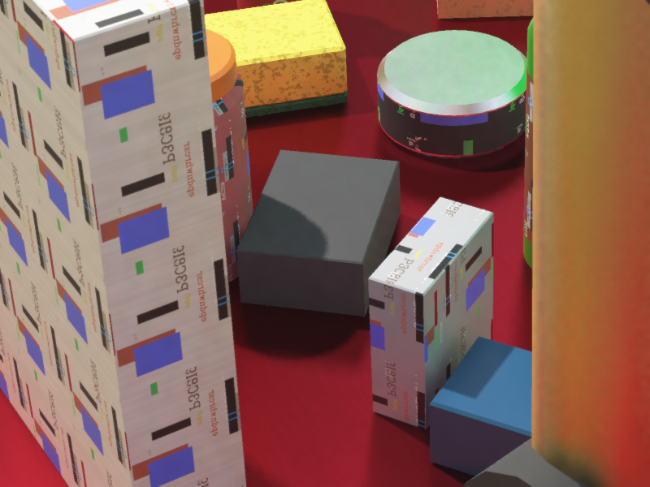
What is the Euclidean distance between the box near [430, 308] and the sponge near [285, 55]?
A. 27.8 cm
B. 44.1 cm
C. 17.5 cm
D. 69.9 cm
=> A
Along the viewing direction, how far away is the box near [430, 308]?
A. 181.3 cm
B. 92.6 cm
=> B
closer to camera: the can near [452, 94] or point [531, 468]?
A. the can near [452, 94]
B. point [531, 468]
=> B
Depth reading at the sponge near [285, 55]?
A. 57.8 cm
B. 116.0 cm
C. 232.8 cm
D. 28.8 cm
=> B
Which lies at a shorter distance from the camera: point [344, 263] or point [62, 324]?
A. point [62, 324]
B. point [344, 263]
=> A
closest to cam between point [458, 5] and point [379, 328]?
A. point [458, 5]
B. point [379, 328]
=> B
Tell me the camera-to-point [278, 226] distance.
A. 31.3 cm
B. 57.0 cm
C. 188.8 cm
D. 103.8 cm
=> D
